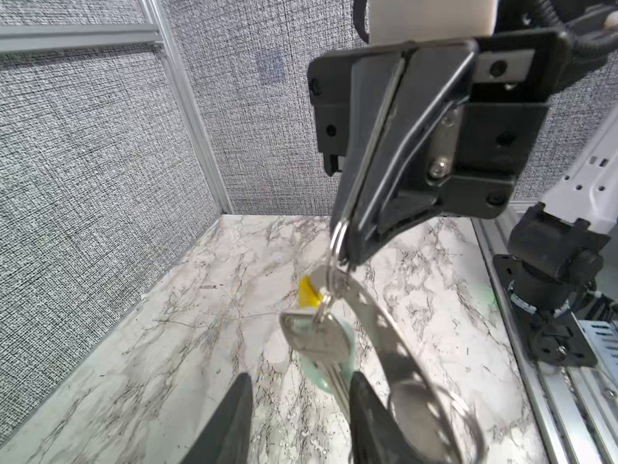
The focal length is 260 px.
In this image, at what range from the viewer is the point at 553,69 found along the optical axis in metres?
0.103

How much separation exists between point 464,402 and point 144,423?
1.449ft

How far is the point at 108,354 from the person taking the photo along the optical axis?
18.50 inches

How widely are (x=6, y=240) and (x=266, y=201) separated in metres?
0.585

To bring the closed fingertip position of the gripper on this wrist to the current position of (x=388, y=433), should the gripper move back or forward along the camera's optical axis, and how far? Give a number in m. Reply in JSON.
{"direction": "back", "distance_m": 0.032}

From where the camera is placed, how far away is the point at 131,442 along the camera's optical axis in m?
0.346

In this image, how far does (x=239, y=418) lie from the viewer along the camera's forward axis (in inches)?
2.81

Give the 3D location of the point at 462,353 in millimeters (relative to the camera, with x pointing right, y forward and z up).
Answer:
(220, 379, -164)

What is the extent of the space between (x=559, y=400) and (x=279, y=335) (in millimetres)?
376

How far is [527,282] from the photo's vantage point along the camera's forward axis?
0.392 meters

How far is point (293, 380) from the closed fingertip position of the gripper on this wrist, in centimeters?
32.8

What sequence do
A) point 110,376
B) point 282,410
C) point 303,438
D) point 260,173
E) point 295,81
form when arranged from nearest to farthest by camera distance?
point 303,438 < point 282,410 < point 110,376 < point 295,81 < point 260,173

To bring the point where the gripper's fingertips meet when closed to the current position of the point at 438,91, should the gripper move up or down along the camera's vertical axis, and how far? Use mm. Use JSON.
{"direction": "up", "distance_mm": 98}

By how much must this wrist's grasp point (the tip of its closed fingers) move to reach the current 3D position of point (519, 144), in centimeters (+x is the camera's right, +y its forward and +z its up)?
(9.3, 2.2, 8.8)

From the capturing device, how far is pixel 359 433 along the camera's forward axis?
0.224 feet

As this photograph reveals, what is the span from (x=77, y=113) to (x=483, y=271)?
0.829 m

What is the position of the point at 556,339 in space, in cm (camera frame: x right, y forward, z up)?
(33.5, 36.3, -13.6)

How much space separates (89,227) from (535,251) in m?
0.773

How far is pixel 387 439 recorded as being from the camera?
0.196ft

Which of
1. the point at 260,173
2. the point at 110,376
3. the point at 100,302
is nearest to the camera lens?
the point at 110,376

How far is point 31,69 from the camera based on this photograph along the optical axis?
42.9cm

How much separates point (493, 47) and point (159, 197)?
0.739 meters

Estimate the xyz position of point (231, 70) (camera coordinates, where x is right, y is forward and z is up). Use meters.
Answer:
(-0.198, 0.662, 0.385)

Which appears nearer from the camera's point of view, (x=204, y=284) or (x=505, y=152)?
(x=505, y=152)

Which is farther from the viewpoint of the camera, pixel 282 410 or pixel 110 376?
pixel 110 376

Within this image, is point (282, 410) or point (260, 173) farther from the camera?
point (260, 173)

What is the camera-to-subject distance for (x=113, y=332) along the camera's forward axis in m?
0.513
